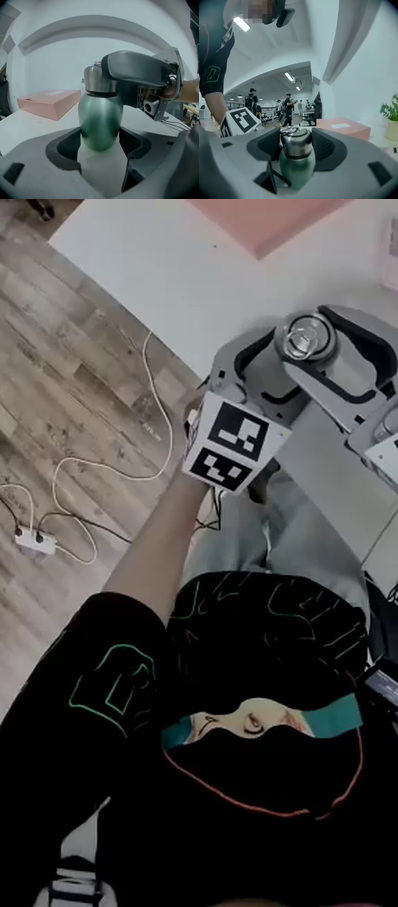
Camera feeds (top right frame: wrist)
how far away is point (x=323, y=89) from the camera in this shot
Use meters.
It's 1.180 m away.
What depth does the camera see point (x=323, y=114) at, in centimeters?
The camera is 123.7 cm from point (x=323, y=114).
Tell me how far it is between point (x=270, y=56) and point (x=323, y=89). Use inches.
Close to 88.5 in.
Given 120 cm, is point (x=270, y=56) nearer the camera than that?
no
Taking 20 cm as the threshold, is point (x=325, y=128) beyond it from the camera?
yes
